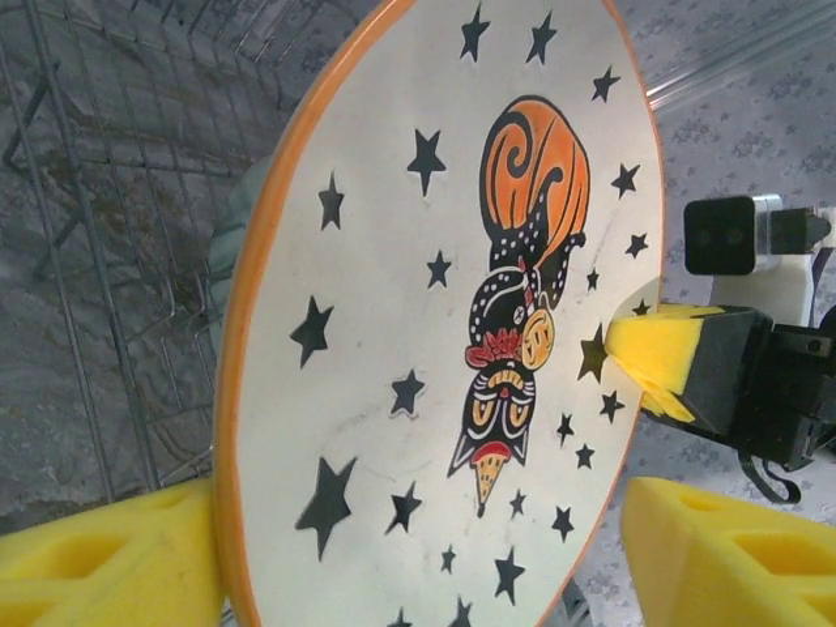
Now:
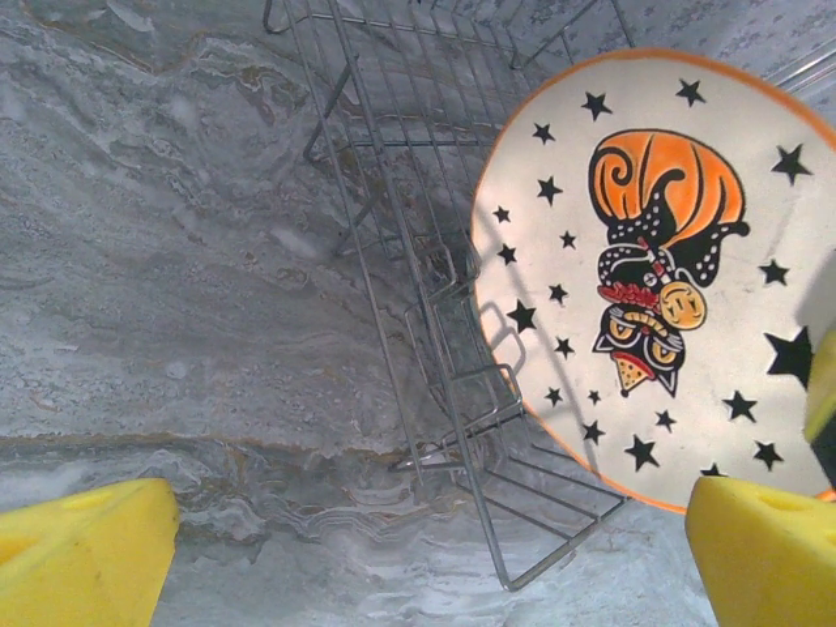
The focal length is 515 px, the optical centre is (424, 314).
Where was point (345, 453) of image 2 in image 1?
[30, 507]
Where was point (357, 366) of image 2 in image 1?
[58, 404]
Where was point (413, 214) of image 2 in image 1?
[150, 241]
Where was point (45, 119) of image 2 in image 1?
out of view
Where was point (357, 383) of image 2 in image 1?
[56, 423]
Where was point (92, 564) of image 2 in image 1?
on the gripper
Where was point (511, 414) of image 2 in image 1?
hidden
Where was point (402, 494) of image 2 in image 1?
hidden
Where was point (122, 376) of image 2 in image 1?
out of view
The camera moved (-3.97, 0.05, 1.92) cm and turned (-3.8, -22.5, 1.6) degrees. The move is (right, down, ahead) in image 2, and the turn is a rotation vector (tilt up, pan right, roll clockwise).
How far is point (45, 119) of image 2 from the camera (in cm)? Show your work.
Match in image 1: out of view, so can't triangulate
Estimated depth ≈ 29.0 cm
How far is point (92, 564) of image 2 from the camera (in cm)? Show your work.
Match in image 1: it moves with the camera, so can't triangulate
Estimated depth ≈ 7.2 cm
